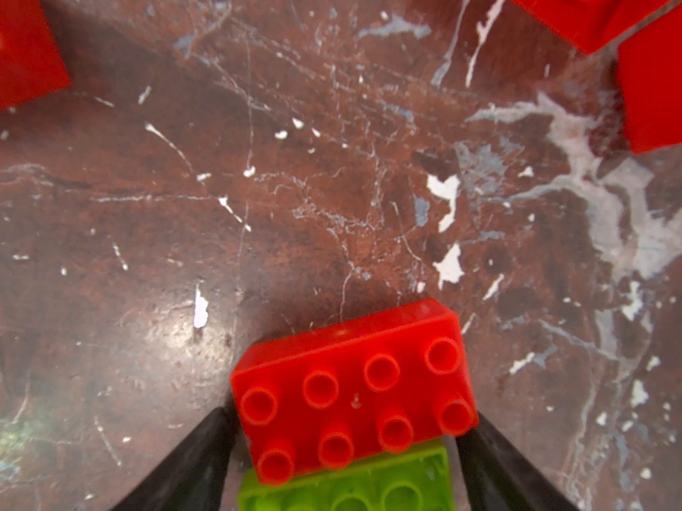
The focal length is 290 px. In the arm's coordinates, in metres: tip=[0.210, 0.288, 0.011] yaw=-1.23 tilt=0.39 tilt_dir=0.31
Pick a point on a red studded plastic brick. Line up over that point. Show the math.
Red studded plastic brick: at (4, 66)
Going straight down, the gripper lands at: (337, 422)
Gap right in the image ≈ -0.085 m
Gap up in the image ≈ 0.097 m
Image right, in the arm's axes = (cos(yaw), sin(yaw)) = (cos(-1.23), sin(-1.23)) = (0.334, -0.942)
Image up, in the arm's axes = (-sin(yaw), cos(yaw)) = (0.942, 0.334)
Move = gap right · image right + gap up · image up = -0.085 · (0.334, -0.942) + 0.097 · (0.942, 0.334) = (0.063, 0.112) m
Goal = tip + move = (0.210, 0.288) + (0.063, 0.112) = (0.273, 0.400) m
Length of the move = √(0.063² + 0.112²) = 0.129 m
Already lined up (within 0.02 m)? 0.129 ≥ 0.02, so no
